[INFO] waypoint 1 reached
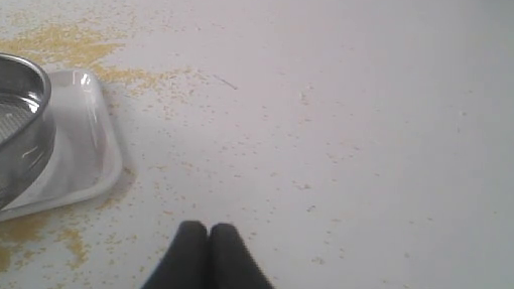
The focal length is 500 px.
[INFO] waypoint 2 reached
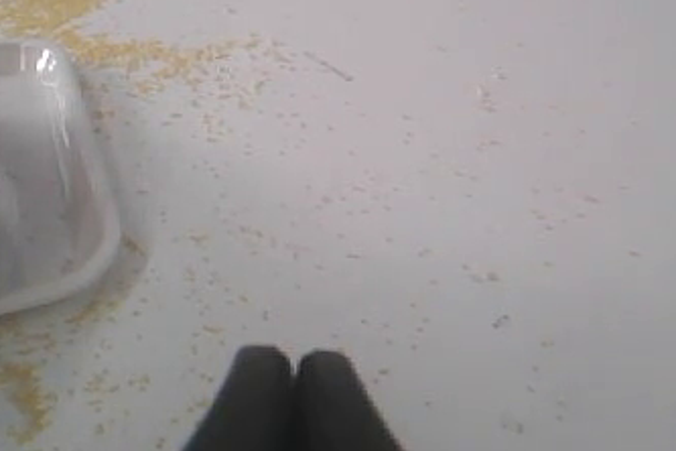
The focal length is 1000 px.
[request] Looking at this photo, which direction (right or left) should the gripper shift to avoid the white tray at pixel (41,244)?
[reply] right
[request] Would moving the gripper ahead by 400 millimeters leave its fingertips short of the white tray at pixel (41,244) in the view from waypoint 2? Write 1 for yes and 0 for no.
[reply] 0
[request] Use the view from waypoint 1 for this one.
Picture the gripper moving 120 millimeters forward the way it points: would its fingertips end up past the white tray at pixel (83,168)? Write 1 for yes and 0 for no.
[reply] 0
